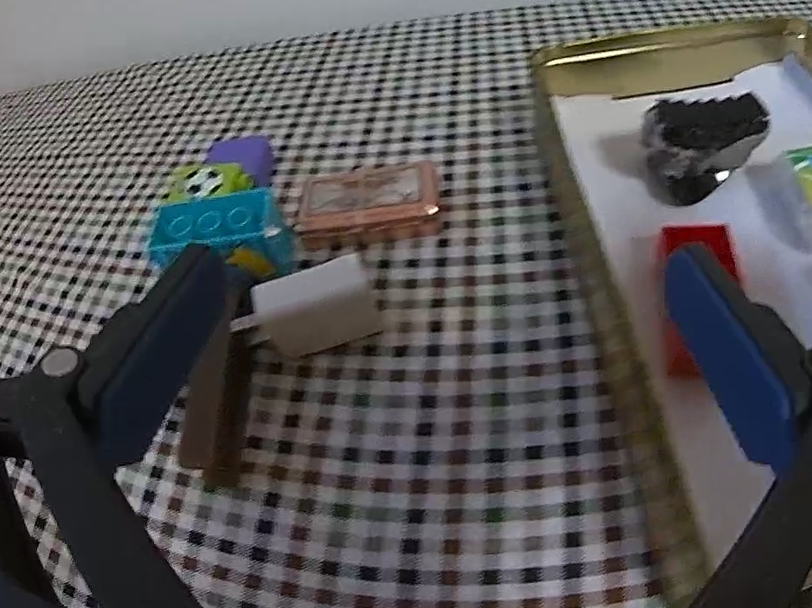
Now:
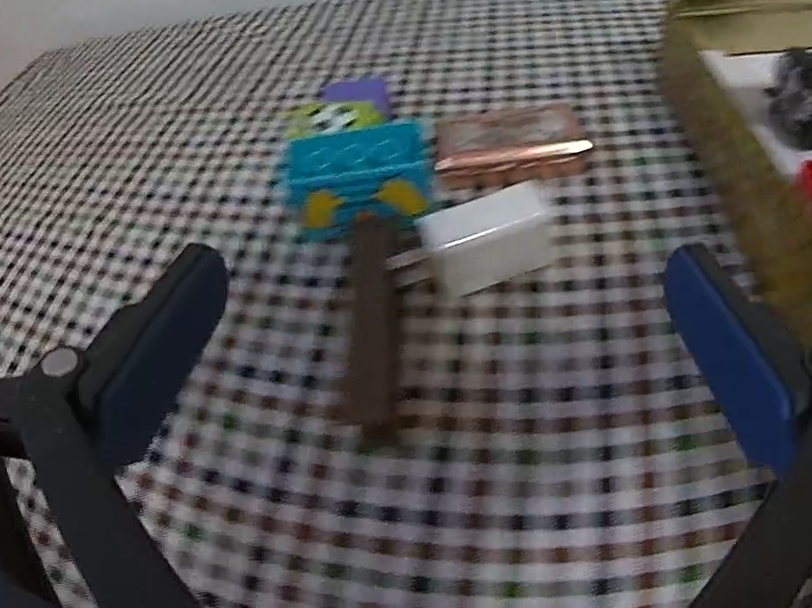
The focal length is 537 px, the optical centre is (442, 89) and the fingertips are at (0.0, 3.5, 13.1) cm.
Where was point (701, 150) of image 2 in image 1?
[562, 208]
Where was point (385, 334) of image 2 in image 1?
[222, 392]
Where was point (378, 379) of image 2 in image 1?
[211, 433]
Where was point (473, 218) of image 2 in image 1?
[295, 288]
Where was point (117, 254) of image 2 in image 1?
[34, 302]
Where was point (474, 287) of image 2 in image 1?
[312, 349]
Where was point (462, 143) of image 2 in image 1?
[319, 205]
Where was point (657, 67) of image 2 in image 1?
[535, 116]
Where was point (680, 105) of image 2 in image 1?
[547, 160]
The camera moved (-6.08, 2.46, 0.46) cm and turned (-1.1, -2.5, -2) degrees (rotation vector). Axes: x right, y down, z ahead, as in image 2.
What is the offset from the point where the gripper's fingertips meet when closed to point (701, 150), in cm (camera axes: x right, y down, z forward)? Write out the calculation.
Match in image 1: (562, 208)
Lens distortion: too large to triangulate
Depth by eye ≈ 23.7 cm
Right of the camera ≈ 12.5 cm
Down from the camera ≈ 2.9 cm
Offset = (right, down, depth) − fingertips = (12.5, 2.9, 23.7) − (0.0, 3.5, 13.1) = (12.5, -0.6, 10.6) cm
Is that point where the fingertips would close? no
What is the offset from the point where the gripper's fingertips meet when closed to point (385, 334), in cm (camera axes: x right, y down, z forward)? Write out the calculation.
Match in image 1: (222, 392)
Lens distortion: too large to triangulate
Depth by eye ≈ 16.3 cm
Right of the camera ≈ -1.9 cm
Down from the camera ≈ 8.1 cm
Offset = (right, down, depth) − fingertips = (-1.9, 8.1, 16.3) − (0.0, 3.5, 13.1) = (-1.9, 4.6, 3.2) cm
Is that point where the fingertips would close? no
